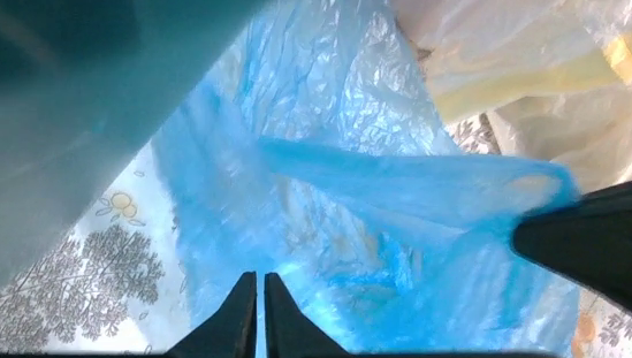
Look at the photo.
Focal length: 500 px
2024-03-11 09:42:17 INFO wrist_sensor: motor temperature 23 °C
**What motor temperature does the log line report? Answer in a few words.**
23 °C

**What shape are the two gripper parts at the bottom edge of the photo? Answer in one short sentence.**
They look like two narrow triangles pointing upwards, side by side.

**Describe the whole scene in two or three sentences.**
A crinkled, see-through blue plastic bag lies on a pale cloth printed with plants, and part of it is stretched towards a black piece at the right edge. A pale, see-through plastic bag with some yellow on it is at the upper right. A large, blurry teal and grey object fills the upper left corner, and black gripper parts show along the bottom edge.

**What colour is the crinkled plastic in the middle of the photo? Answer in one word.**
Blue

**Between the blue bag @ <332, 219> and pixel <94, 254>, which is further from where the shot was taken?**
The blue bag @ <332, 219>

